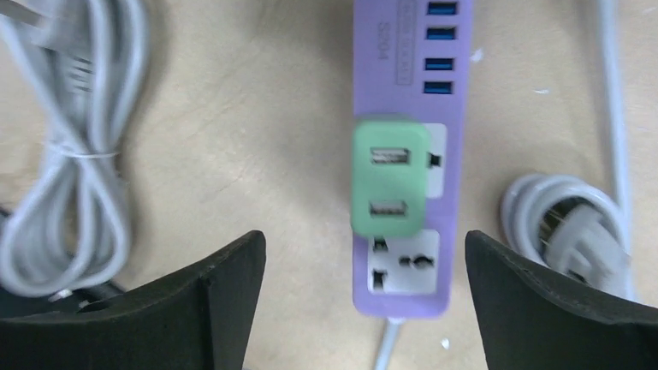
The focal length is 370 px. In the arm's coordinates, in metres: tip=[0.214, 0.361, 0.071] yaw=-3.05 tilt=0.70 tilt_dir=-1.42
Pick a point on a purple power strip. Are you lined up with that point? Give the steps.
Purple power strip: pixel (402, 83)
Going straight down, the gripper lands at: (366, 236)
Gap right in the picture ≈ 0.015 m
Gap up in the picture ≈ 0.062 m
Picture right, in the arm's axes = (cos(yaw), sin(yaw)) = (cos(-3.05), sin(-3.05)) = (-0.996, -0.091)
Picture up, in the arm's axes = (-sin(yaw), cos(yaw)) = (0.091, -0.996)
Move = gap right × picture right + gap up × picture up = 0.015 × (-0.996, -0.091) + 0.062 × (0.091, -0.996) = (-0.009, -0.063) m
Goal = tip + move = (0.214, 0.361) + (-0.009, -0.063) = (0.205, 0.298) m
Distance to move = √((-0.009)² + (-0.063)²) = 0.064 m
Lined up (within 0.02 m)? 0.064 ≥ 0.02, so no
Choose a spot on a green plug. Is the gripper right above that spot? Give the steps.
Green plug: pixel (390, 177)
Going straight down, the gripper lands at: (366, 236)
Gap right in the picture ≈ 0.010 m
Gap up in the picture ≈ 0.027 m
Picture right, in the arm's axes = (cos(yaw), sin(yaw)) = (cos(-3.05), sin(-3.05)) = (-0.996, -0.091)
Picture up, in the arm's axes = (-sin(yaw), cos(yaw)) = (0.091, -0.996)
Move = gap right × picture right + gap up × picture up = 0.010 × (-0.996, -0.091) + 0.027 × (0.091, -0.996) = (-0.008, -0.028) m
Goal = tip + move = (0.214, 0.361) + (-0.008, -0.028) = (0.206, 0.333) m
Distance to move = √((-0.008)² + (-0.028)²) = 0.029 m
Lined up (within 0.02 m)? 0.029 ≥ 0.02, so no
